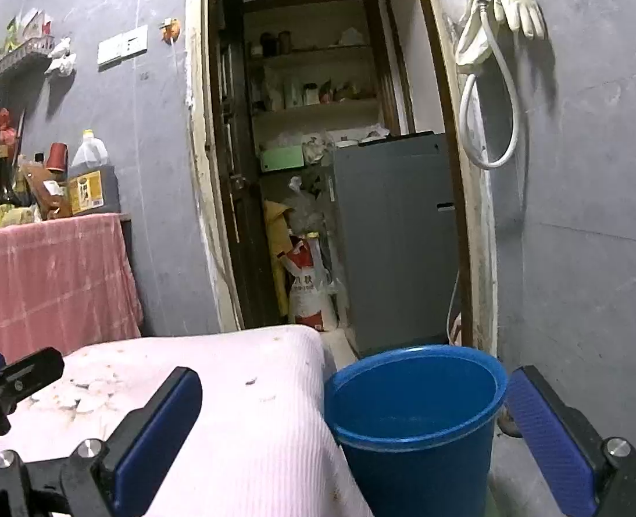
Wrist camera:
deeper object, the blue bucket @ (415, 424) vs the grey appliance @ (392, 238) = The grey appliance.
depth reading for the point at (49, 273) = 527 mm.
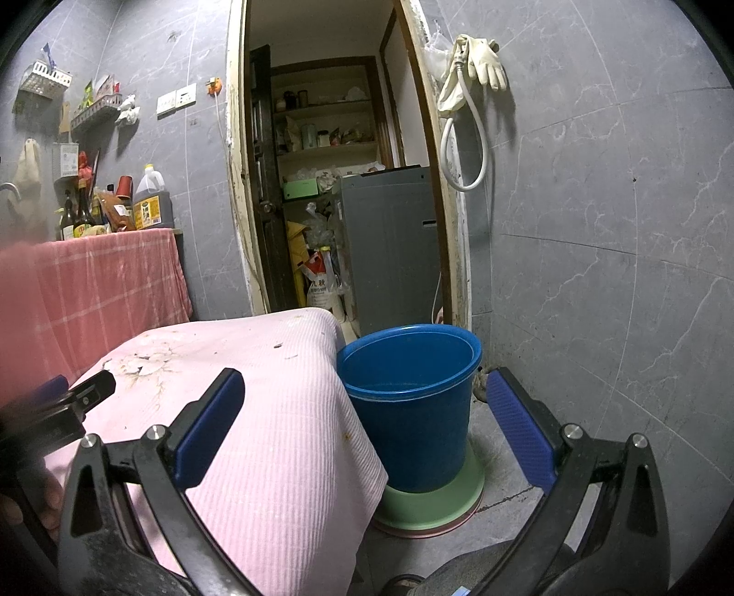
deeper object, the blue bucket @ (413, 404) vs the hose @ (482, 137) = The hose.
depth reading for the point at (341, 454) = 237 mm.
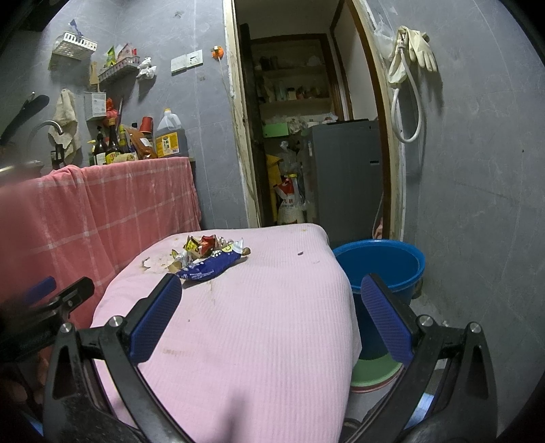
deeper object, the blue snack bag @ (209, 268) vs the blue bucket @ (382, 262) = The blue bucket.
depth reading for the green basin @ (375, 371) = 436 mm.
